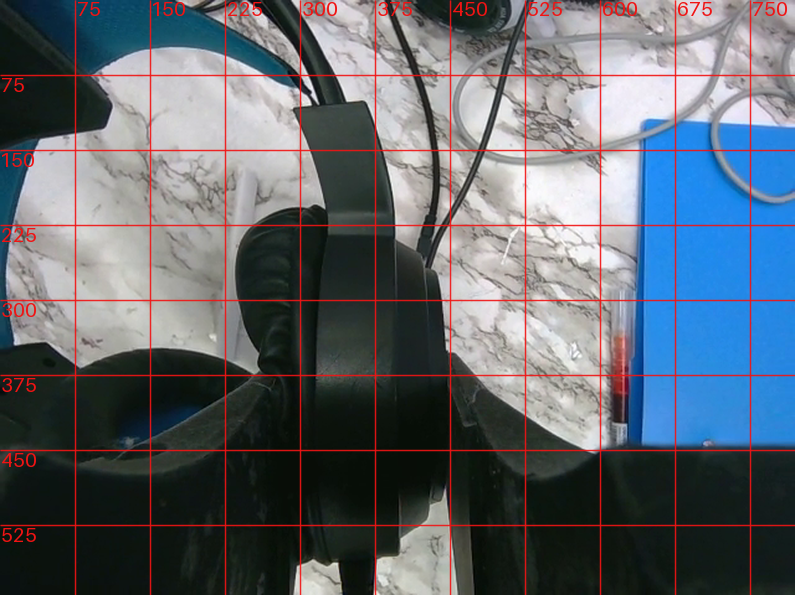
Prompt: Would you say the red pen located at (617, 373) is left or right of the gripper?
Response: right

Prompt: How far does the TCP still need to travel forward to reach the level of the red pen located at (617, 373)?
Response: 8.0 cm

